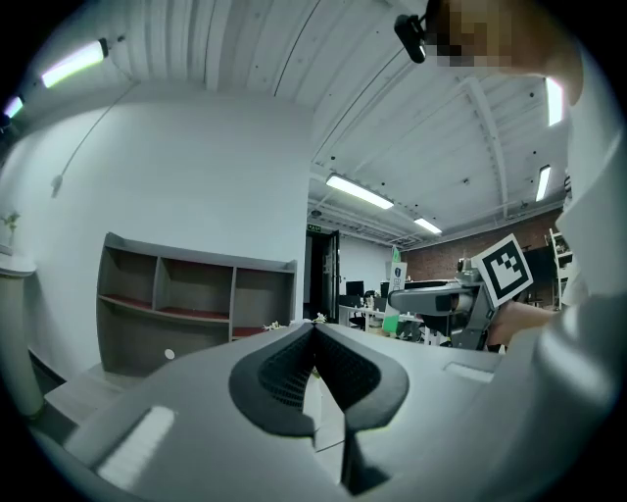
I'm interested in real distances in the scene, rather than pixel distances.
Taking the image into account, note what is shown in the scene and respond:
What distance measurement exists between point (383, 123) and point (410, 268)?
14.553 ft

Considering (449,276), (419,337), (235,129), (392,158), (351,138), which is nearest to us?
(235,129)

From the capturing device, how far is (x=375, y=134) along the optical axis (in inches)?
54.58

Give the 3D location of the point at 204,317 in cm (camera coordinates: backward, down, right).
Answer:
(-44.4, 24.5, -39.7)

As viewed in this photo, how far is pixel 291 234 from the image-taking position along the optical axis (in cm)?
79.3

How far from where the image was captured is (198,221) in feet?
1.943

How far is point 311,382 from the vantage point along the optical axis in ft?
1.106

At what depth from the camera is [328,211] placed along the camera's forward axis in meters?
2.858

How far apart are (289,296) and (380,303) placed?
221.1 cm

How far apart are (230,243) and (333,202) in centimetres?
243.6

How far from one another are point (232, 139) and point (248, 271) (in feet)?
2.729

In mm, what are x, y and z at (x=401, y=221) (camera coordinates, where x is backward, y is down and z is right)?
(-3258, -721, 2164)

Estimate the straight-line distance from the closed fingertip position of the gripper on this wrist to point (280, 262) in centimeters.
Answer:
64.5

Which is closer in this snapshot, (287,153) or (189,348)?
(189,348)

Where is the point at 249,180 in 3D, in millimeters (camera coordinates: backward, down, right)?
(-741, -388, -351)

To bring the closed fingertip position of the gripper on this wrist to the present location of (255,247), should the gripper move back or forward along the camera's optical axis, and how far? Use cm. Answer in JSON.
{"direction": "forward", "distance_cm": 58.4}

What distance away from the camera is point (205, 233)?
0.598 metres

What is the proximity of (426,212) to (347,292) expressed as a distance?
2.631 m

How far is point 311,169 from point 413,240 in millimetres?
4008

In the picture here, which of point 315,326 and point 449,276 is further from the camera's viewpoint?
point 449,276

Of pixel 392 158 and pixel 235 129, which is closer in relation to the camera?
pixel 235 129

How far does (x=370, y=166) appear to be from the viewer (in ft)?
6.164

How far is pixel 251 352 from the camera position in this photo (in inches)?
2.51

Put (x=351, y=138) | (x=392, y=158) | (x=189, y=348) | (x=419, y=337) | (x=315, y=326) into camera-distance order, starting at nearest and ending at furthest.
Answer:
(x=315, y=326)
(x=189, y=348)
(x=351, y=138)
(x=392, y=158)
(x=419, y=337)

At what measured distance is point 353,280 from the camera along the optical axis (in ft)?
12.362

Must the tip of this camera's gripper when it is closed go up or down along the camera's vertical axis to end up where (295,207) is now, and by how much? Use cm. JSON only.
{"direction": "up", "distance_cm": 30.5}

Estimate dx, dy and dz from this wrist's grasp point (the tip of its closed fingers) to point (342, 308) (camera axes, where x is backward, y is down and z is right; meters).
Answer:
(-3.113, 1.274, 0.676)
